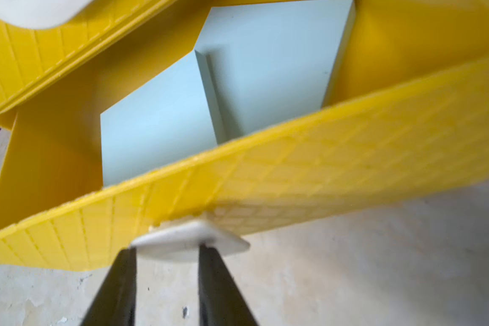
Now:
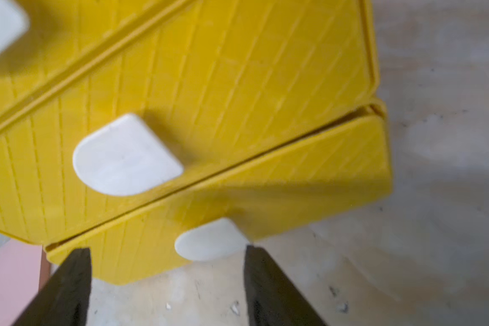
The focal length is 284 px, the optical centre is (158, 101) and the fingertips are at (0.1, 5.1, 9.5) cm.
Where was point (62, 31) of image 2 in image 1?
out of view
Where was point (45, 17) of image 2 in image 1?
out of view
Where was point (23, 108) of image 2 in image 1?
[93, 47]
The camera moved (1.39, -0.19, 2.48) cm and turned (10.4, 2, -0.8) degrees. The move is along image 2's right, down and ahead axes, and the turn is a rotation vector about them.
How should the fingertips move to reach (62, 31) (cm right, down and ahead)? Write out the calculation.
In image 1: out of view, so can't triangulate
Depth by eye: about 7.9 cm
Right of the camera: about -2.7 cm
Down from the camera: about -1.8 cm
From the fingertips = (right, down, depth) - fingertips = (-2.7, -1.8, 7.9) - (0.1, 5.1, 9.5) = (-2.8, -6.9, -1.6) cm
If I closed now, would that point be between the fingertips? no
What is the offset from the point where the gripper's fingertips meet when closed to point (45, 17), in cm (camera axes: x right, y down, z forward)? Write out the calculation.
In image 1: out of view, so can't triangulate
Depth by eye: about 7.6 cm
Right of the camera = (x - centre x) * depth / focal length = (45 - 158) * 7.6 / 284 = -3.0 cm
Down from the camera = (y - centre y) * depth / focal length = (17 - 101) * 7.6 / 284 = -2.2 cm
From the fingertips = (right, down, depth) - fingertips = (-3.0, -2.2, 7.6) - (0.1, 5.1, 9.5) = (-3.1, -7.3, -1.9) cm
If I closed now, would that point be between the fingertips? no
